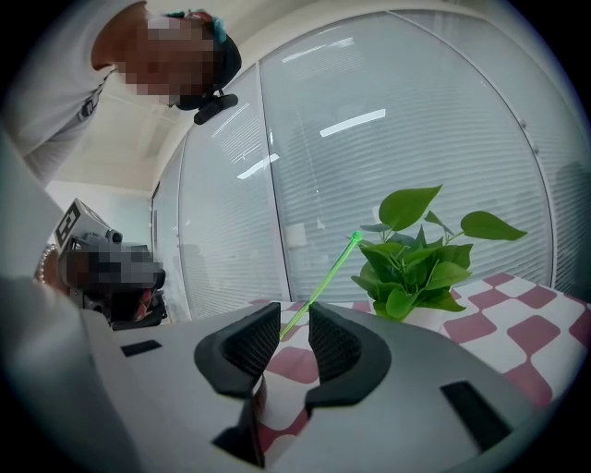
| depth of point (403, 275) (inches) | 5.0 |
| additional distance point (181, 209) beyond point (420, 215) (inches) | 32.2 |
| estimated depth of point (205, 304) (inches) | 30.1 |
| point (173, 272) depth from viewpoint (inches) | 42.9 |
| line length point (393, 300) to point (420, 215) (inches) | 4.5 |
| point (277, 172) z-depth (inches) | 20.0 |
